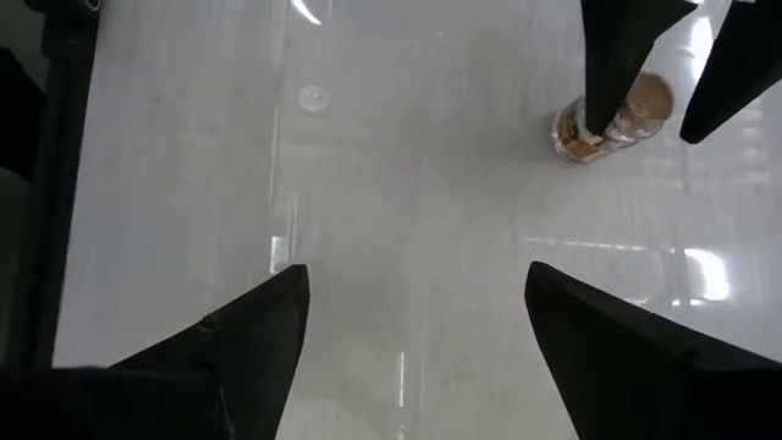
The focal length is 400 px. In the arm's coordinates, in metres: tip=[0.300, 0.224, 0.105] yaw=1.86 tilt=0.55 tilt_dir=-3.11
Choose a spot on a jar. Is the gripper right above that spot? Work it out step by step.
Jar: pixel (632, 124)
Spot straight below the gripper: (375, 284)
Offset right in the image ~ 0.133 m
Offset up in the image ~ 0.085 m
Image right, in the arm's axes = (cos(yaw), sin(yaw)) = (cos(1.86), sin(1.86)) = (-0.285, 0.958)
Image up, in the arm's axes = (-sin(yaw), cos(yaw)) = (-0.958, -0.285)
Move = offset right * image right + offset up * image up = 0.133 * (-0.285, 0.958) + 0.085 * (-0.958, -0.285) = (-0.119, 0.103) m
Target = tip + move = (0.300, 0.224) + (-0.119, 0.103) = (0.181, 0.327) m
Distance to move = sqrt((-0.119)**2 + 0.103**2) = 0.157 m
Lined up (within 0.02 m)? 0.157 >= 0.02, so no
